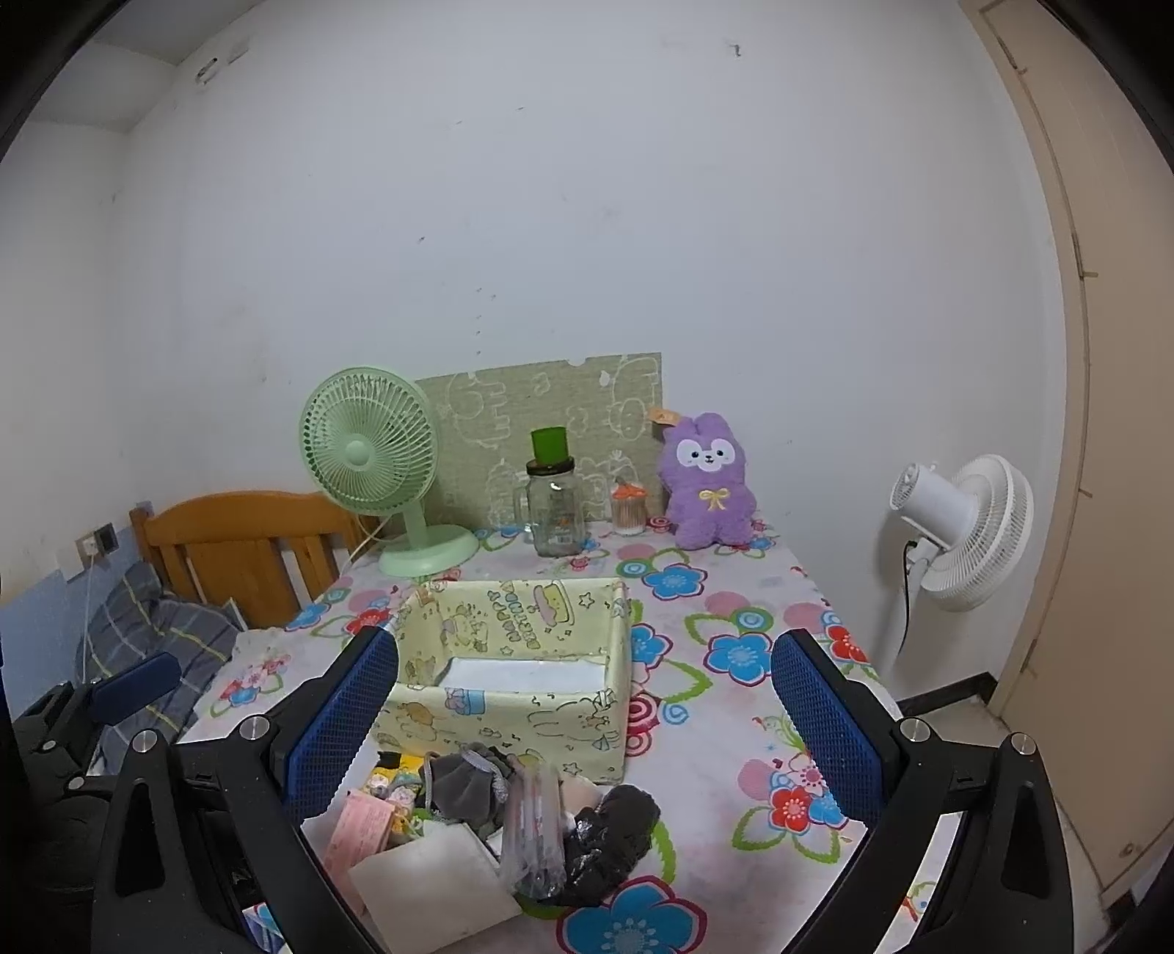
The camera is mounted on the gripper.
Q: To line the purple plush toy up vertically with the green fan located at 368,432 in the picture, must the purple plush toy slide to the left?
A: yes
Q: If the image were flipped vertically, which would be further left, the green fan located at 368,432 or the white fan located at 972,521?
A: the green fan
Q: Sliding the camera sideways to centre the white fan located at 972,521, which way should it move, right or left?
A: right
